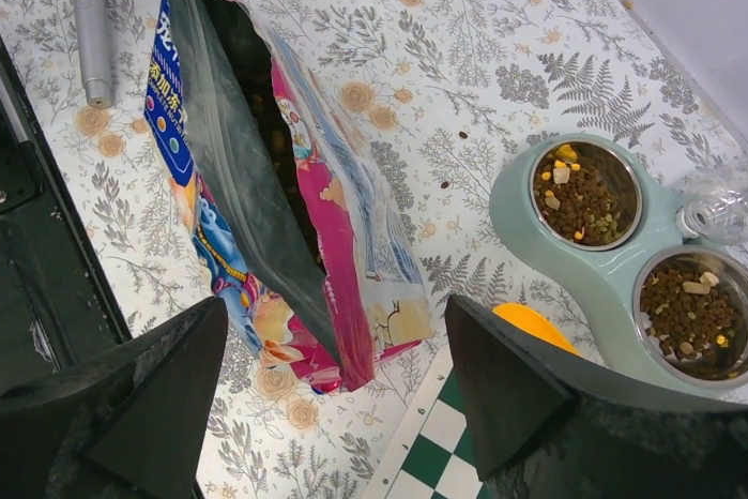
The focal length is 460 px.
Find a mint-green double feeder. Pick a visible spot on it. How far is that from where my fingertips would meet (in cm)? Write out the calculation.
Where the fingertips would meet: at (335, 304), depth ≈ 14.9 cm
Mint-green double feeder: at (599, 273), depth ≈ 43.9 cm
Ahead = object depth - fingertip depth = 43.9 - 14.9 = 29.0 cm
Right of the fingertips ≈ 25.1 cm
Down from the fingertips ≈ 0.7 cm
Distance = √(ahead² + right² + down²) = √(29.0² + 25.1² + 0.7²) = 38.4 cm
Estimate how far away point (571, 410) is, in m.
0.070
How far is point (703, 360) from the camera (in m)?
0.448
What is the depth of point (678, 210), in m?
0.457
